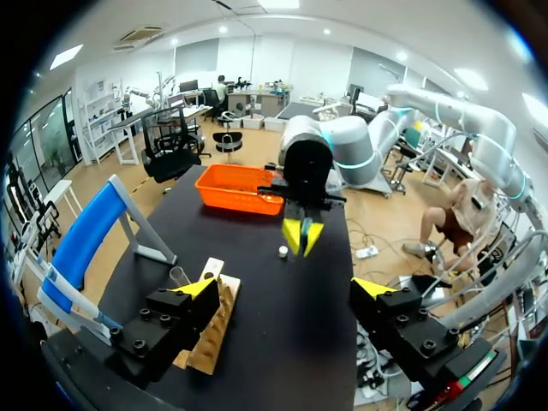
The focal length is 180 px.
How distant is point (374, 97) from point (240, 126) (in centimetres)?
350.4

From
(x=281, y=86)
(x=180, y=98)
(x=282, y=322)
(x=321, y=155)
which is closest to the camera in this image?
(x=321, y=155)

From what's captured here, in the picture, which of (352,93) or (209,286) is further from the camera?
(352,93)

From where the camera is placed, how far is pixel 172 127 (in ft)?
4.913

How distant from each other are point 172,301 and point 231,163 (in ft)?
8.011

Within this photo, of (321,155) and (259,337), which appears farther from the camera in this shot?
(259,337)

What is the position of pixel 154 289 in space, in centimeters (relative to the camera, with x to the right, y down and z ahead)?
(-33.0, 19.3, 35.3)

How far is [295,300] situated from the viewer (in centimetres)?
39.8

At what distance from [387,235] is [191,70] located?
20.492 ft

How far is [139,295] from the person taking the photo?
1.072 feet

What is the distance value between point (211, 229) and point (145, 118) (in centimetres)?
145.3

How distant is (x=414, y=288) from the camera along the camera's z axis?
0.861 meters

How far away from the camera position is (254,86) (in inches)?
156.40

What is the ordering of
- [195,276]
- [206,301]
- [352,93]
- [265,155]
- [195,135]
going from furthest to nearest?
[352,93] > [265,155] > [195,135] > [195,276] > [206,301]

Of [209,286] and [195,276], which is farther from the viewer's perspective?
[195,276]

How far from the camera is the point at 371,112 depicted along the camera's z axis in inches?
145.02

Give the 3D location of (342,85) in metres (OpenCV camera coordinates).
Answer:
(1.557, -3.423, 3.730)

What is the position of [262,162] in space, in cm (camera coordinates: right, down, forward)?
(-28.0, -71.4, 240.1)

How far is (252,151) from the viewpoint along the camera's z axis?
2.636m

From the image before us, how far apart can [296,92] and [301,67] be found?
74.4cm

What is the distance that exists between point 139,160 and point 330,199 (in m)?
3.351

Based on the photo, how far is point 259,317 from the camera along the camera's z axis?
0.358 m

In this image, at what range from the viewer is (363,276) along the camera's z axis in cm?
131.3
